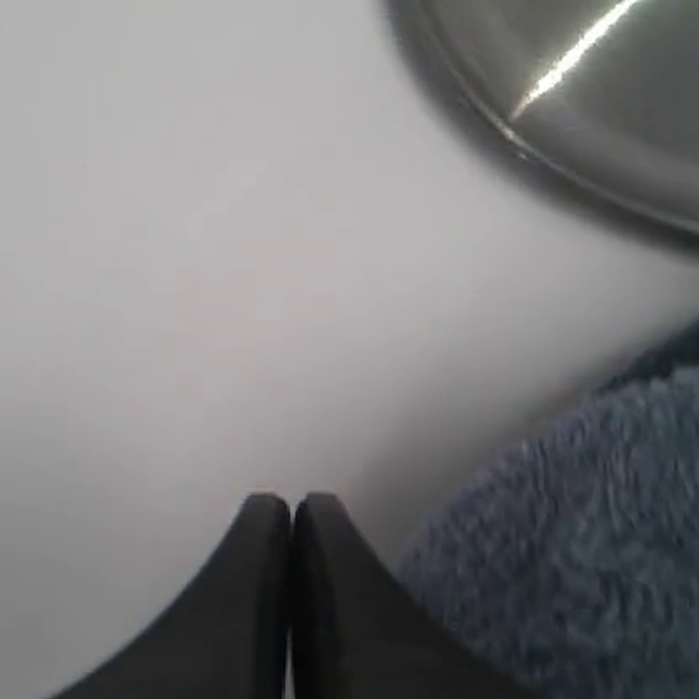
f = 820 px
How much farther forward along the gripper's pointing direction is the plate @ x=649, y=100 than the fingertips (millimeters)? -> 160
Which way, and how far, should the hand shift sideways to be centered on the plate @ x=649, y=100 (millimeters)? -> 111 right
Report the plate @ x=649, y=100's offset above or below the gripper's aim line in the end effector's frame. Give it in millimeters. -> 61 up
